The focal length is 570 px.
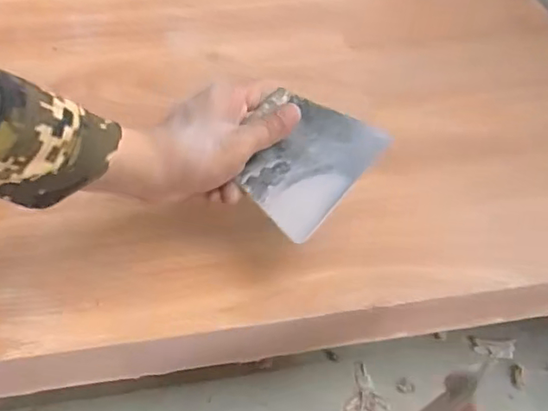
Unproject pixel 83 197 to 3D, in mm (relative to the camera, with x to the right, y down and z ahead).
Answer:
(-160, -7, 476)

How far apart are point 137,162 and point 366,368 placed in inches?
10.40

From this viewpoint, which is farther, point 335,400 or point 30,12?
point 30,12

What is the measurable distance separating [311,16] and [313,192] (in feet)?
1.004

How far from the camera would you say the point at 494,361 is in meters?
0.496

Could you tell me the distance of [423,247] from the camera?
0.450 m

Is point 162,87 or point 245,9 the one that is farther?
point 245,9

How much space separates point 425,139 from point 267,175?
0.574 feet

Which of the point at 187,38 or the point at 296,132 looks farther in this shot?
the point at 187,38

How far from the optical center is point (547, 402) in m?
0.475

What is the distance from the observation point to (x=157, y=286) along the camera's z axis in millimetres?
423

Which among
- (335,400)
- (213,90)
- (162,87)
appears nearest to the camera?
(213,90)

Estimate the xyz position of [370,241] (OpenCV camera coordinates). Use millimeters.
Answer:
(77, 28, 454)

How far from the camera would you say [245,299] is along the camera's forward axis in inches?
16.44

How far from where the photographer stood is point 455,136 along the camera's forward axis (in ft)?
1.700

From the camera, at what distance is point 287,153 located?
0.430m

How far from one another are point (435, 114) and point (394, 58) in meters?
0.091

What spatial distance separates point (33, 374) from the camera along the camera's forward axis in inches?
15.73

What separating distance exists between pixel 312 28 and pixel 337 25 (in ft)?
0.094

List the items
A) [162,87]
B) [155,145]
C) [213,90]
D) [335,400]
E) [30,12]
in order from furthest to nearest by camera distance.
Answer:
[30,12] → [162,87] → [335,400] → [213,90] → [155,145]

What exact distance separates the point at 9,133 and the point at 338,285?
0.247m

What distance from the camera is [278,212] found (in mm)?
414

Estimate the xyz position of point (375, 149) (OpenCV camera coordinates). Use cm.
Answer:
(7.6, -4.2, 42.2)
